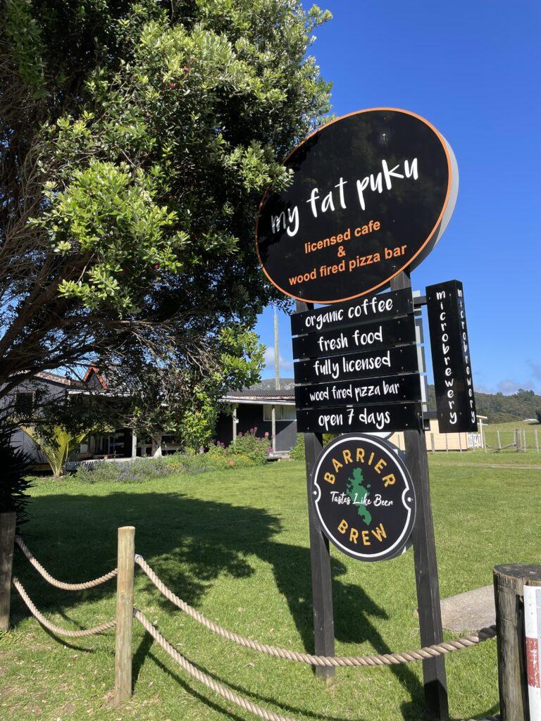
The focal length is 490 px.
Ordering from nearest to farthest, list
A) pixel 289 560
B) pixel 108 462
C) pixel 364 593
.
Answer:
pixel 364 593 → pixel 289 560 → pixel 108 462

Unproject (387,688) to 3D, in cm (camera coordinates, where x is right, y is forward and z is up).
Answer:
(98, 407, -273)

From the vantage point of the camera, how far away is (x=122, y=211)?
12.9ft

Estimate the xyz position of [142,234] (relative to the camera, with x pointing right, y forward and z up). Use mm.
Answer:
(-1042, 3984, 1031)

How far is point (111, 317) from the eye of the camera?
5.85 meters

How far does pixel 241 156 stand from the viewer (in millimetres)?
5109

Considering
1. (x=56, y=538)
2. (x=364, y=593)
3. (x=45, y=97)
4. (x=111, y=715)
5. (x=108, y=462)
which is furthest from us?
(x=108, y=462)

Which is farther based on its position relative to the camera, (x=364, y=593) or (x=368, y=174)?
(x=364, y=593)

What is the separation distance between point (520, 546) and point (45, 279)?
809 cm

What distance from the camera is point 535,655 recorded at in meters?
2.17

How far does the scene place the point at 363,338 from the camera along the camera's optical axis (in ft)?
13.7

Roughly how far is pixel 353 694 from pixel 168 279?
4.76 metres

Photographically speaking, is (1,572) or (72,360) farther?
(72,360)

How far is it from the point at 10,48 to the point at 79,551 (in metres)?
7.52

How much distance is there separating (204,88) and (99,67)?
1.23 metres

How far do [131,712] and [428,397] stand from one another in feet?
11.0

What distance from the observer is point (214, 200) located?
545cm

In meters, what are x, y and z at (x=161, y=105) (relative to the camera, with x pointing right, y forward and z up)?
(-0.98, 4.40, 2.30)

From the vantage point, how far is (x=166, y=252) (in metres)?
4.16

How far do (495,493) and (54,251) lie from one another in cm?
1368

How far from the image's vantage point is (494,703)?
3.78m

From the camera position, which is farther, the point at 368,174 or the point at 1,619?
the point at 1,619

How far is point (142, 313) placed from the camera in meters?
6.21
